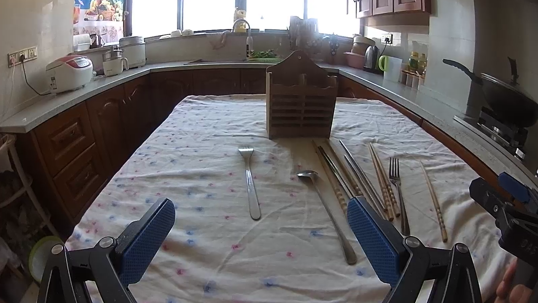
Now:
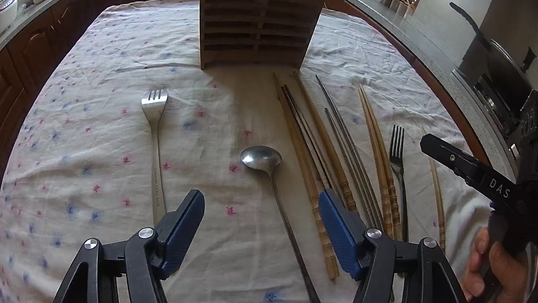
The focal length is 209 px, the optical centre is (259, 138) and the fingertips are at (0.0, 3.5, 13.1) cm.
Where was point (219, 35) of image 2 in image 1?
[280, 117]
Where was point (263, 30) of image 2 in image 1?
[304, 114]
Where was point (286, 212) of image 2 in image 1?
[322, 197]
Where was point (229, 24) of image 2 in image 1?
[285, 111]
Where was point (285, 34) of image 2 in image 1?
[317, 116]
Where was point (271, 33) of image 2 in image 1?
[309, 116]
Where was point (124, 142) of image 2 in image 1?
[228, 167]
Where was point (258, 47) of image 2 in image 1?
[302, 125]
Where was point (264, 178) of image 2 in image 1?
[309, 183]
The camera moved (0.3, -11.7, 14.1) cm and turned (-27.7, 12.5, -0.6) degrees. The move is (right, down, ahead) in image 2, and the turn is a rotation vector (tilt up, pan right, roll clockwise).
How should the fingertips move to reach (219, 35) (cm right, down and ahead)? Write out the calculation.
In image 1: (280, 117)
Lens distortion: too large to triangulate
Depth ≈ 21.9 cm
Right of the camera ≈ -4.6 cm
Down from the camera ≈ -12.0 cm
From the fingertips = (right, down, depth) - fingertips = (-4.6, -12.0, 21.9) - (0.0, 3.5, 13.1) = (-4.6, -15.5, 8.8) cm
Is that point where the fingertips would close? no
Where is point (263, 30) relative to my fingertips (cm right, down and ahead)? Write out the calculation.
In image 1: (304, 114)
Lens distortion: too large to triangulate
Depth ≈ 22.5 cm
Right of the camera ≈ 0.5 cm
Down from the camera ≈ -12.8 cm
From the fingertips = (right, down, depth) - fingertips = (0.5, -12.8, 22.5) - (0.0, 3.5, 13.1) = (0.5, -16.3, 9.4) cm
Is that point where the fingertips would close? no
